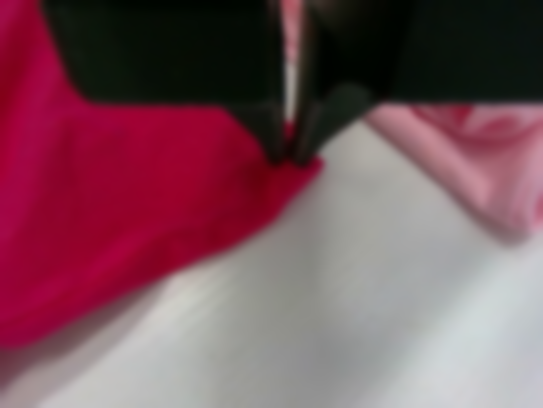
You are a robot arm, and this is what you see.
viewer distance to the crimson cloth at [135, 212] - 0.130 metres
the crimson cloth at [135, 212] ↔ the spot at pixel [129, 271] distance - 0.024 metres
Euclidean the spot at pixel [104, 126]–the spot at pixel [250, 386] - 0.120 metres
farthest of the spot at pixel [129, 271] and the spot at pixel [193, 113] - The spot at pixel [193, 113]
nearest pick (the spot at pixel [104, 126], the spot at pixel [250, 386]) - The spot at pixel [250, 386]
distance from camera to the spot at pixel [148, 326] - 0.112 metres
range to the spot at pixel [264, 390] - 0.103 metres
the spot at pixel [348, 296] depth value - 0.119 metres
